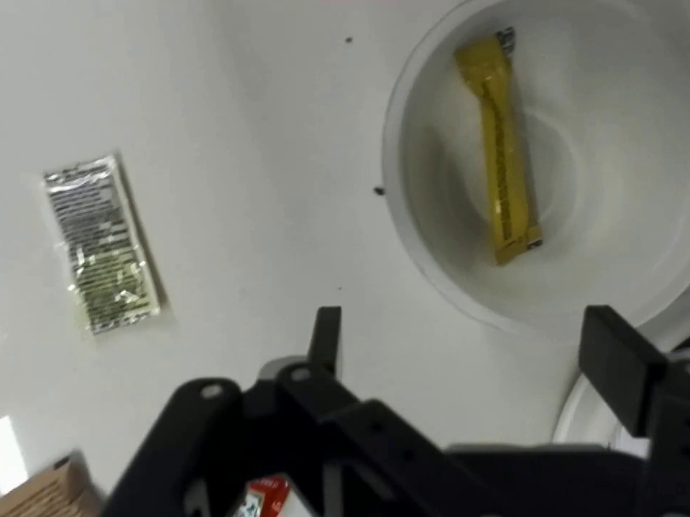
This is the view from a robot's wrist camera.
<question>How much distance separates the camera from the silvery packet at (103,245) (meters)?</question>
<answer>0.244</answer>
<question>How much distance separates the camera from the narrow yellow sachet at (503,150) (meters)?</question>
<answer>0.261</answer>
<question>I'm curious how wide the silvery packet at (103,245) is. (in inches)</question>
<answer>1.4</answer>
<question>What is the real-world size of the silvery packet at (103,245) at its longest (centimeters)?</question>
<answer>7.8</answer>
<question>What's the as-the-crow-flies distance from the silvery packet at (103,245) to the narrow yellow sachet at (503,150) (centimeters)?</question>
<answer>19.6</answer>
